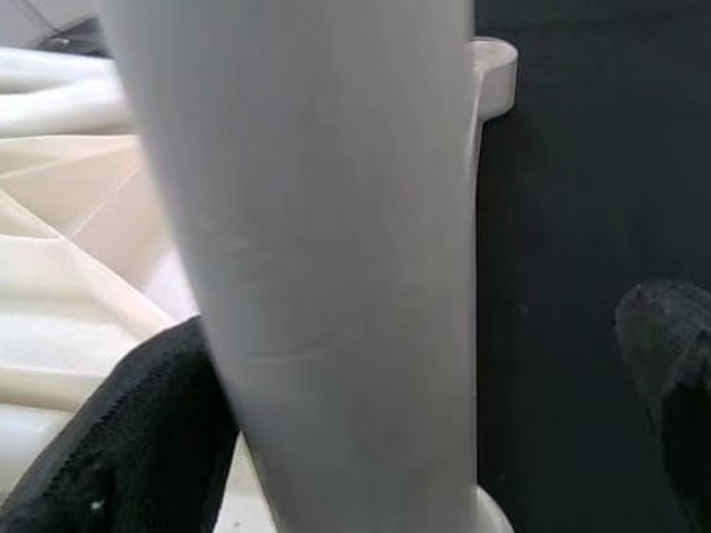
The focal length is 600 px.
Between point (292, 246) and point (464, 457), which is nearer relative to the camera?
point (292, 246)

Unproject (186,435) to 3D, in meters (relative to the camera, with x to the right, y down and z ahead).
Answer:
(-0.020, 0.020, 0.074)

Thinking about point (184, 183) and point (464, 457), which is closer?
point (184, 183)

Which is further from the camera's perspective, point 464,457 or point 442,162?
point 464,457

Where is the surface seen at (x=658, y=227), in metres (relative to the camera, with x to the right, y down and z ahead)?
(0.136, -0.017, 0.261)

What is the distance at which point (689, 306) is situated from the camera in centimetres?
8.1

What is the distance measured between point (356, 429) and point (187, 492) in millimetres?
22

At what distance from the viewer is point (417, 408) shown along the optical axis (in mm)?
77

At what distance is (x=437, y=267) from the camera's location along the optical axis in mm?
68

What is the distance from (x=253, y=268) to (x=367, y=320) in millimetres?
14

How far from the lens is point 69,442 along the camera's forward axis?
6.5 cm

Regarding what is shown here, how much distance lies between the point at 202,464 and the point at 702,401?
0.063 meters

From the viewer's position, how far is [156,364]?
75 mm

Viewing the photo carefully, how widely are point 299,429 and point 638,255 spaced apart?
21.6cm

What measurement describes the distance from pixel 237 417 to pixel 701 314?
6.4 centimetres

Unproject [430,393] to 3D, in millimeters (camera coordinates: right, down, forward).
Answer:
(10, 16, 77)

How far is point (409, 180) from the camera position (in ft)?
0.199

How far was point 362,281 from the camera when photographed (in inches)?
2.50

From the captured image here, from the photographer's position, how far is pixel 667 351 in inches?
3.17

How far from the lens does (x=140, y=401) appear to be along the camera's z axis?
0.070m
